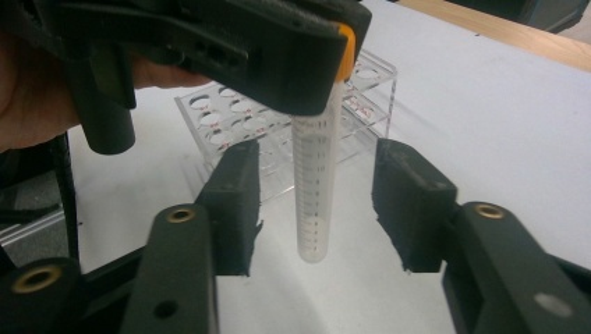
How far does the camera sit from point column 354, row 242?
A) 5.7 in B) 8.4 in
B

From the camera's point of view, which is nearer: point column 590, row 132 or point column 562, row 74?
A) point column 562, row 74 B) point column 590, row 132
B

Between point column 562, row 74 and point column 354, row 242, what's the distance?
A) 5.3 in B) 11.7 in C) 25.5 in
B

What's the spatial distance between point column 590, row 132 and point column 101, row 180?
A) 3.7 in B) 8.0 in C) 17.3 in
C

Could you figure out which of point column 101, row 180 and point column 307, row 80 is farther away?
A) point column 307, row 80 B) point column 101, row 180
B

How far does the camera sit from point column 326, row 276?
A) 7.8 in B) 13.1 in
A

